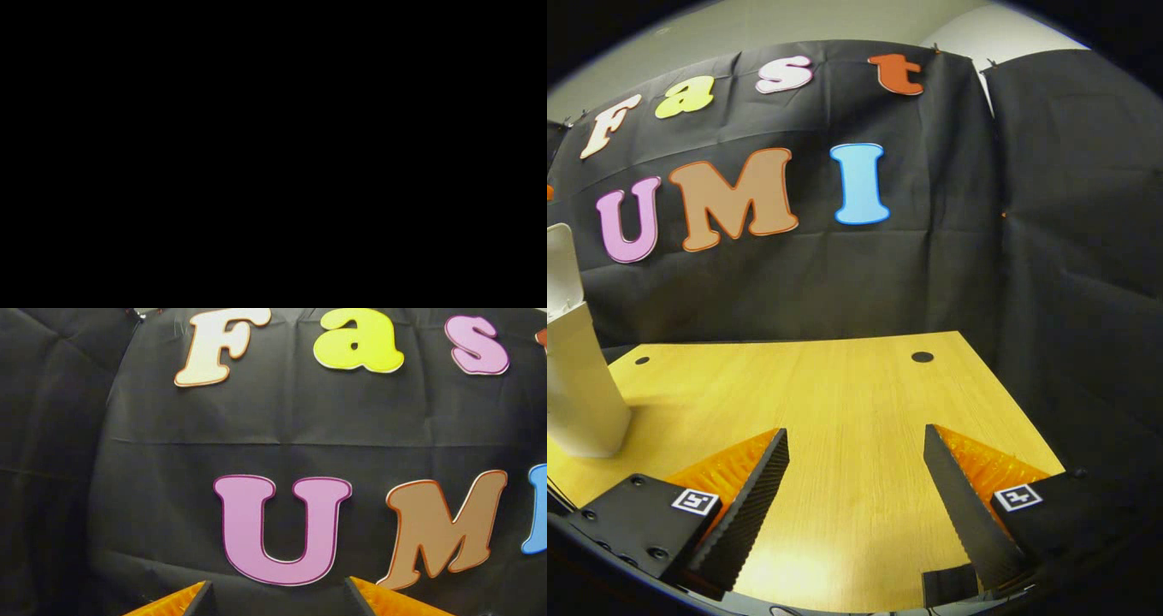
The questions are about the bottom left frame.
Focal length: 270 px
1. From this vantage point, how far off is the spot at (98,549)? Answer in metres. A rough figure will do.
0.64 metres
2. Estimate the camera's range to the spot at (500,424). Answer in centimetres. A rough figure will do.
44 centimetres
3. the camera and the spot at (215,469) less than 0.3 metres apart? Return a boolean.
false
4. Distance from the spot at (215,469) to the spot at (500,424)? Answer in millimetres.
703 millimetres
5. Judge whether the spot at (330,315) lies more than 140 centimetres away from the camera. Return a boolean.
false
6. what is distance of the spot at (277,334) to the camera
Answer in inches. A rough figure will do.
24 inches
